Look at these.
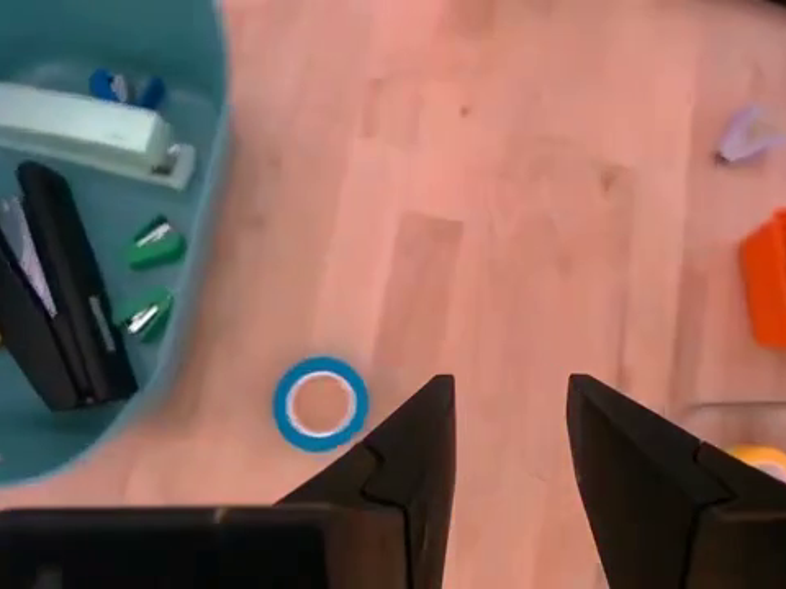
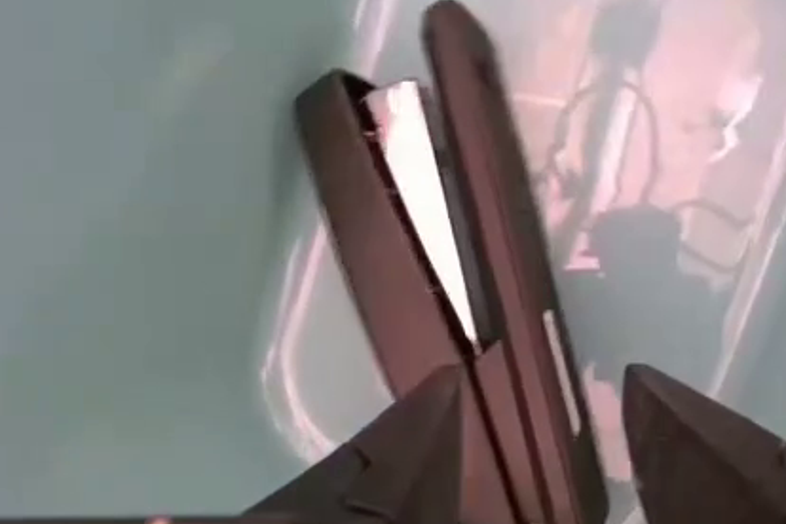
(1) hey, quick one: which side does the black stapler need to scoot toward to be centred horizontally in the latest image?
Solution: left
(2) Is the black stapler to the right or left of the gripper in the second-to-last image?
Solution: left
